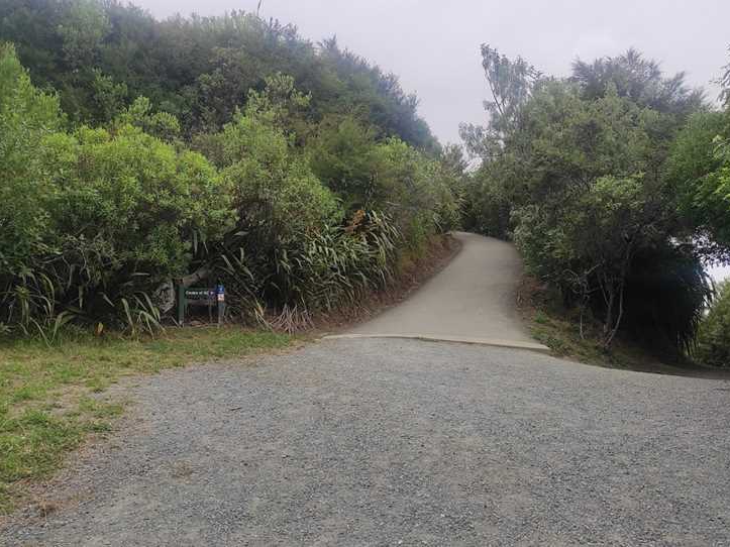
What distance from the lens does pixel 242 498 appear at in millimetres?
3506

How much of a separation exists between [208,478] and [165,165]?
5764 millimetres

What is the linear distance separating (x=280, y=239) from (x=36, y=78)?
56.5 feet

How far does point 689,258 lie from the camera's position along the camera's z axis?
1349 centimetres

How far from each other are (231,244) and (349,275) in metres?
2.99

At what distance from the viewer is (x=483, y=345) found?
9.68m

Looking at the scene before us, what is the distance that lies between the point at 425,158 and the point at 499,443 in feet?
49.0

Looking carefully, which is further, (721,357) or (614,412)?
(721,357)

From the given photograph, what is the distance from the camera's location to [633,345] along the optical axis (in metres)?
14.6

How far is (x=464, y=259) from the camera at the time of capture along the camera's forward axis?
62.9ft

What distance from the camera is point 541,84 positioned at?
758 inches

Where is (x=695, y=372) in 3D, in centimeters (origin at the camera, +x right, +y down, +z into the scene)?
(758, 228, 1286)

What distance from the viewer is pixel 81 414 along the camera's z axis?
15.8ft

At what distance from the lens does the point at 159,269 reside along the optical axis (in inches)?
345

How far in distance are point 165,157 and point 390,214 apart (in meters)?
6.83

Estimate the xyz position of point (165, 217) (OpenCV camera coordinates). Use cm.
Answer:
(-291, -82, 847)

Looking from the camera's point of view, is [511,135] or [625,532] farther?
[511,135]

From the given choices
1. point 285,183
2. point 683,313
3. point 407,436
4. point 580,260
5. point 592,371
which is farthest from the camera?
point 683,313

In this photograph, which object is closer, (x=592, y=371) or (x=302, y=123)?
(x=592, y=371)

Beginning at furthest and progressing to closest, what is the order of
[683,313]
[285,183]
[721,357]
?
[721,357] → [683,313] → [285,183]

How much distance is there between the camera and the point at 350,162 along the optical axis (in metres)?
13.8

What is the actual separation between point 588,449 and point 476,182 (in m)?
19.6

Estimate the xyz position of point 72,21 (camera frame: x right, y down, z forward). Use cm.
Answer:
(-1232, -1062, 2459)
